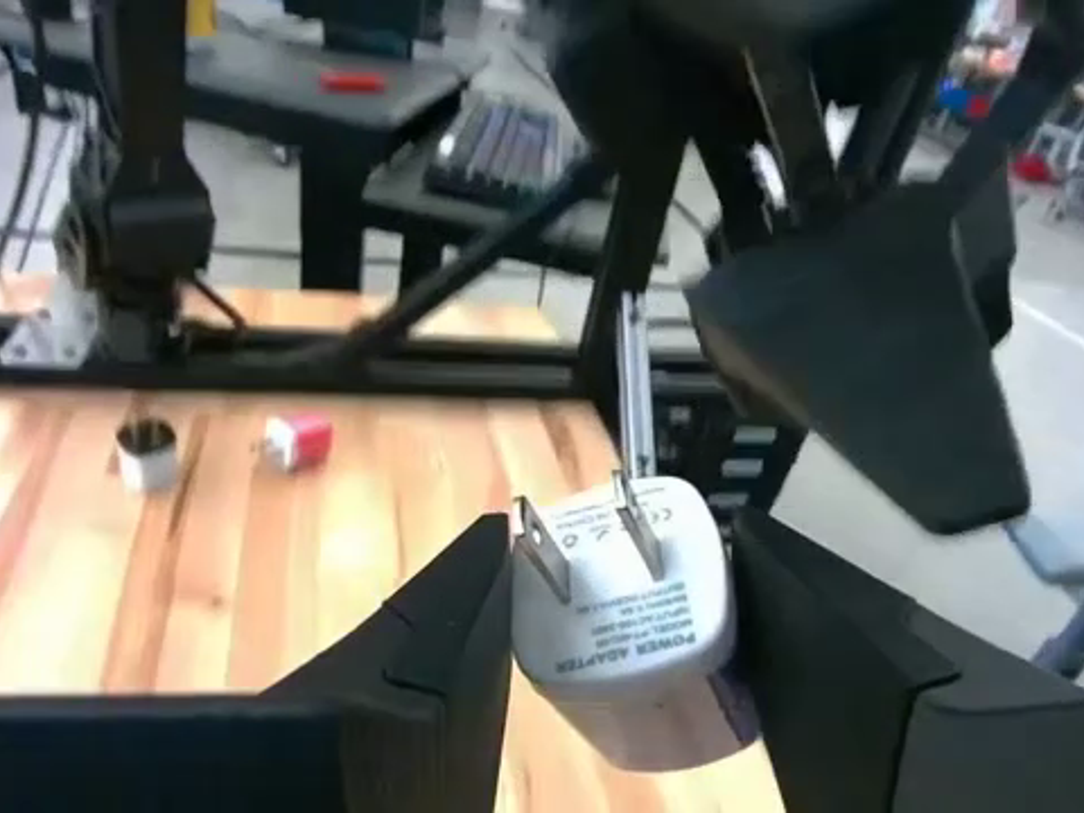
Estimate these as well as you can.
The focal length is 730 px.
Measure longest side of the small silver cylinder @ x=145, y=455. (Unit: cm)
4.8 cm end to end.
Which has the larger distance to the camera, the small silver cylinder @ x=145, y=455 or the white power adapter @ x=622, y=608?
My answer is the small silver cylinder.
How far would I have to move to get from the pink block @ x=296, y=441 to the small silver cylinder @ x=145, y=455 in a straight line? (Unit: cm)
Estimated: 8.9 cm.
